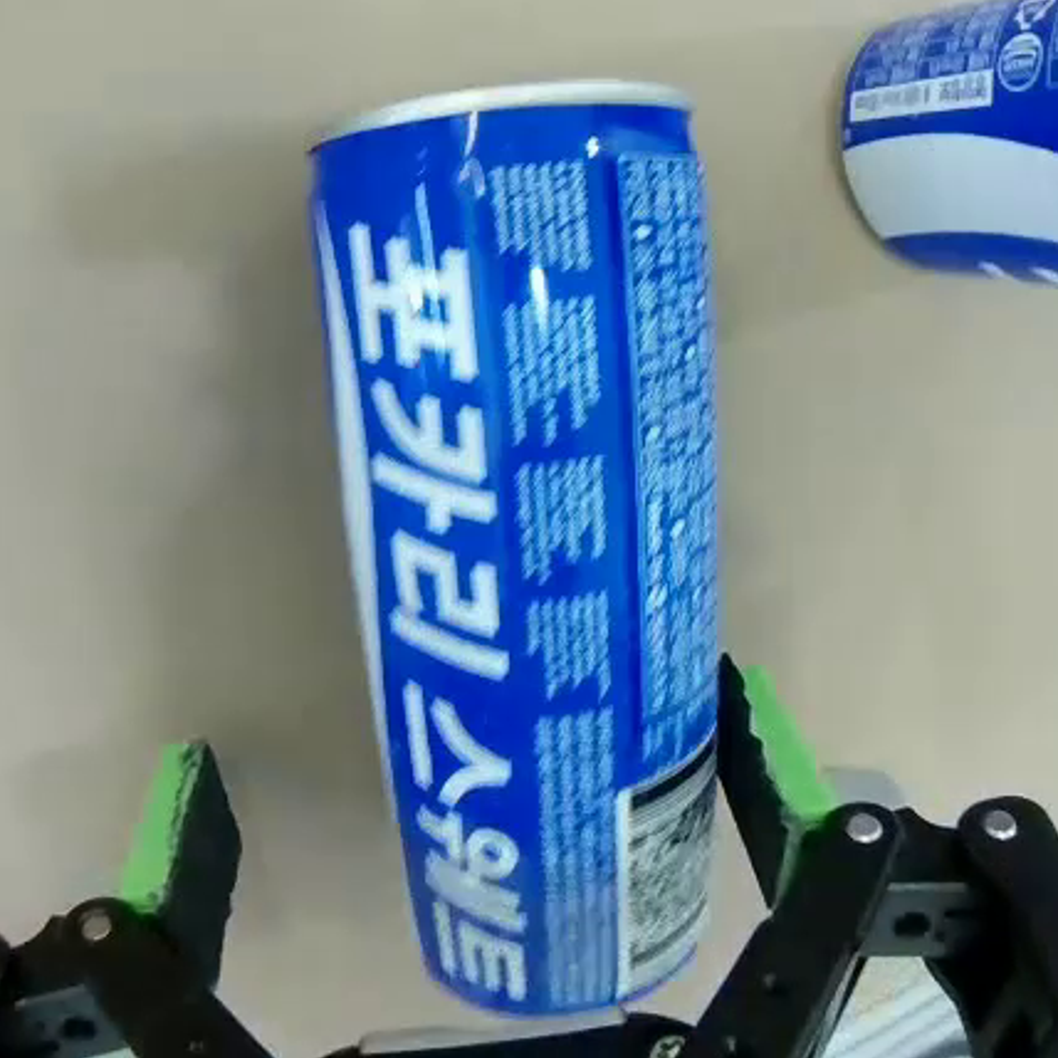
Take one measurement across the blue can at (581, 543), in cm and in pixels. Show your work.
Actual size: about 4.6 cm
Edge pixels: (355, 569), (714, 529)
Apparent size = sqrt((714 - 355)^2 + (569 - 529)^2) = 361 px
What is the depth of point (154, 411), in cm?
14.0
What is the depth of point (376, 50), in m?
0.132
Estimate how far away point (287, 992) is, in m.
0.171
